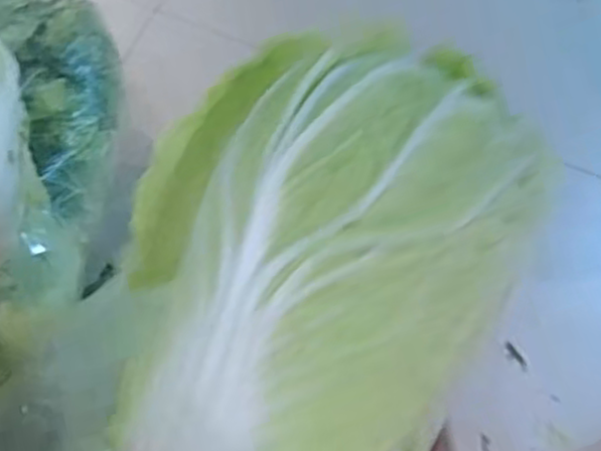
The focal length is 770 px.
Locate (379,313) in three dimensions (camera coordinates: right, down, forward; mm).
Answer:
(31, 36, 331)

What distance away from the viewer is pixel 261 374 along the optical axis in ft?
1.076

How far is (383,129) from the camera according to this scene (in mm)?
331

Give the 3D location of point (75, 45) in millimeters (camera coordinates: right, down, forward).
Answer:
(-245, -196, 803)

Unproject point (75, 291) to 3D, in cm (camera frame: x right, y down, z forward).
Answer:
(-21.8, 6.5, 72.0)

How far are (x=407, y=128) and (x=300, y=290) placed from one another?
0.081 meters

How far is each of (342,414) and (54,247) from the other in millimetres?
451

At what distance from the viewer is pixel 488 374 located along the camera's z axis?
38.61 inches

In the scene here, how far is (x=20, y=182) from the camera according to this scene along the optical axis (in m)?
0.596

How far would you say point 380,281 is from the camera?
0.329 m

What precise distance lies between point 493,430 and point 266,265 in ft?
2.319

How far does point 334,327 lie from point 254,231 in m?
0.053

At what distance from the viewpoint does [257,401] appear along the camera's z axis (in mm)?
328

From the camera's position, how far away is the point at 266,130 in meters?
0.353

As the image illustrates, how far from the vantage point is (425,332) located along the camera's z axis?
34.1 cm

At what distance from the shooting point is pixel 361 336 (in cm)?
33.1

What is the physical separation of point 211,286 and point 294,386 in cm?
5.6

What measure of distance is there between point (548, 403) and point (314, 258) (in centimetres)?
74.6
